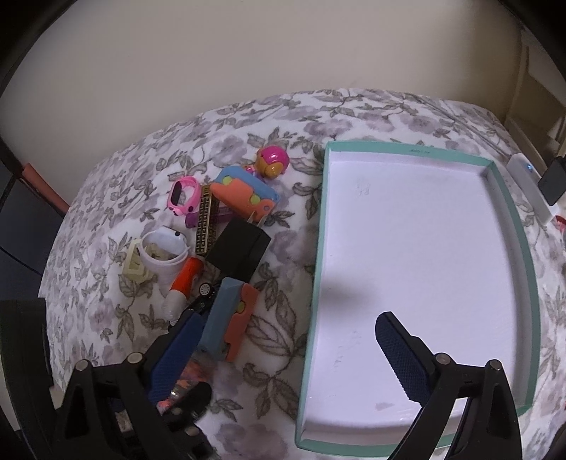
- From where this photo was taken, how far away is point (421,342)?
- The camera is 7.4 centimeters from point (421,342).
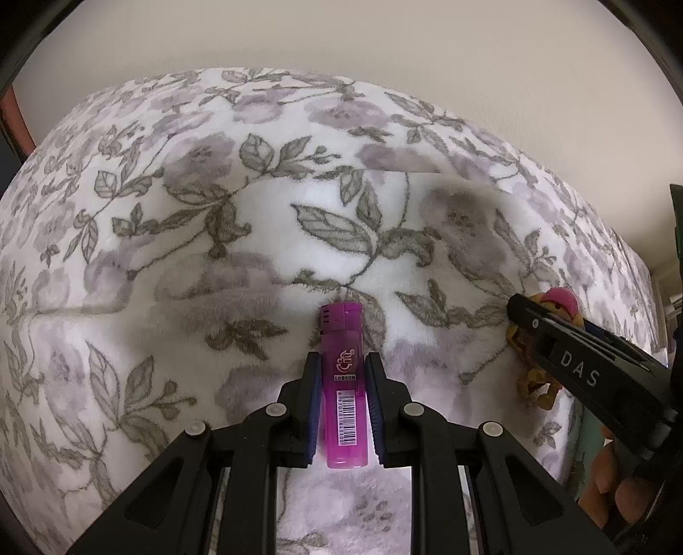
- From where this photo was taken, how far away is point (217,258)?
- The camera is 13.7 centimeters from point (217,258).
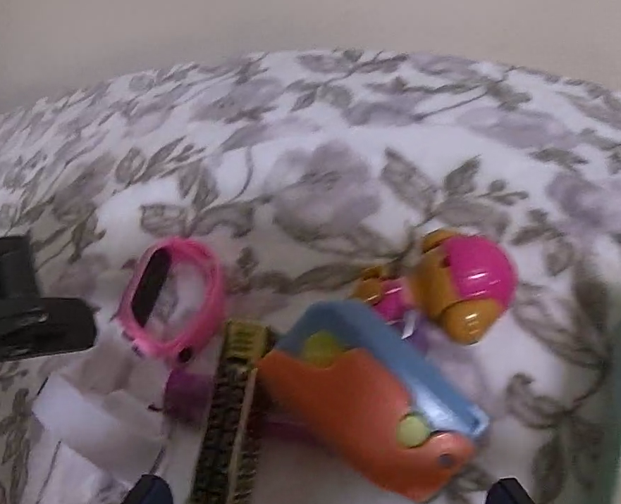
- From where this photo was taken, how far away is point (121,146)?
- The camera is 34.1 centimeters from point (121,146).
